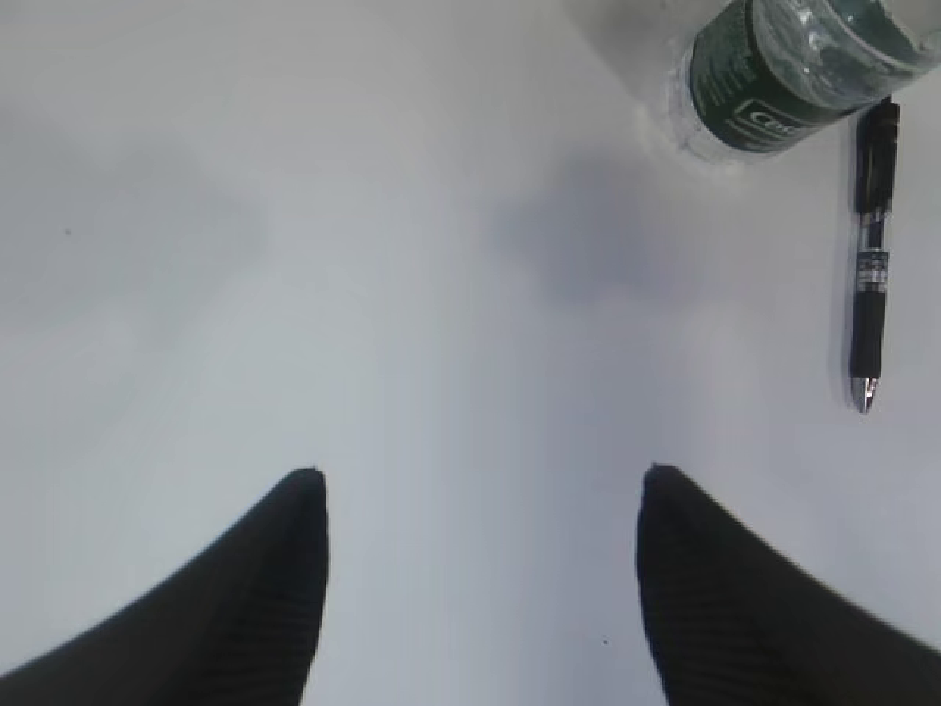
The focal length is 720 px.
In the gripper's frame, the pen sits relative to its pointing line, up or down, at 36 mm up.
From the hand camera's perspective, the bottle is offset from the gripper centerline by 66 mm up.
